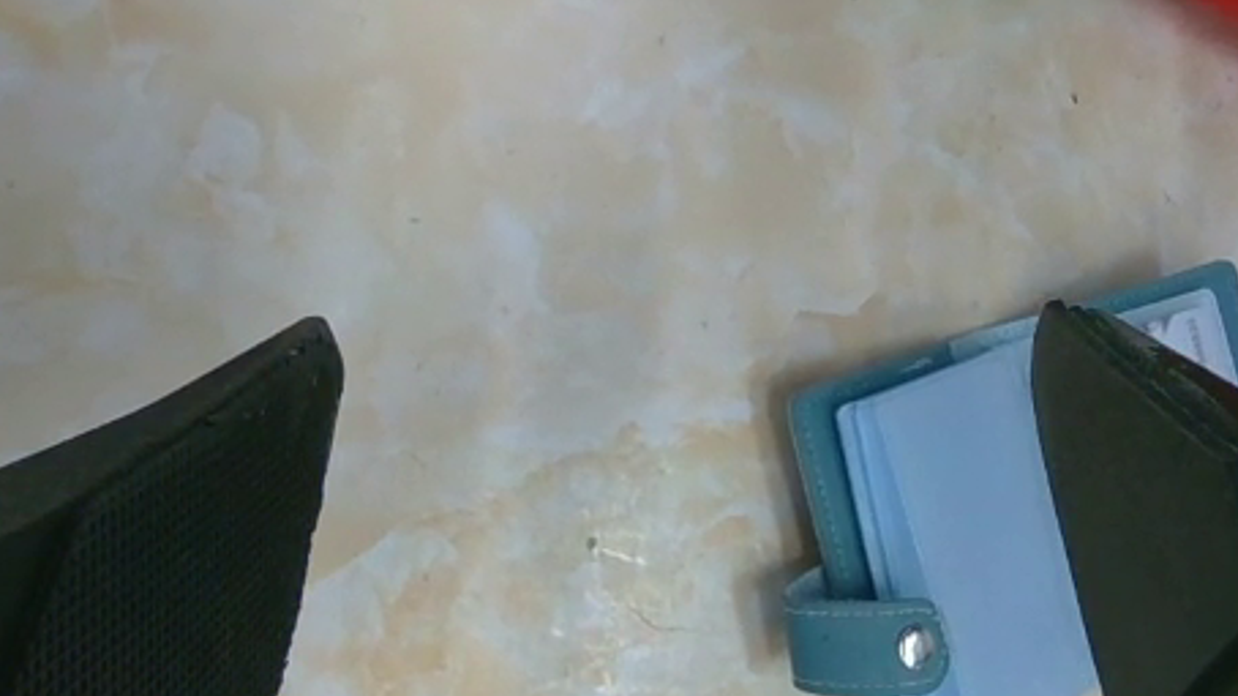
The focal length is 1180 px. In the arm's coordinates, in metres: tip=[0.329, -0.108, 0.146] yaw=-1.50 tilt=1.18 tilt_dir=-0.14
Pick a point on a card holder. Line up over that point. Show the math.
Card holder: at (865, 642)
Where the gripper would land: (437, 404)
Error right in the picture ≈ 0.097 m
Error up in the picture ≈ -0.052 m
Picture right, in the arm's axes = (cos(yaw), sin(yaw)) = (cos(-1.50), sin(-1.50)) = (0.071, -0.997)
Picture up, in the arm's axes = (-sin(yaw), cos(yaw)) = (0.997, 0.071)
Move = error right * picture right + error up * picture up = 0.097 * (0.071, -0.997) + (-0.052) * (0.997, 0.071) = (-0.045, -0.100) m
Goal = tip + move = (0.329, -0.108) + (-0.045, -0.100) = (0.284, -0.208) m
Length of the move = sqrt((-0.045)^2 + (-0.100)^2) = 0.110 m
Lined up already (within 0.02 m)? 0.110 >= 0.02, so no
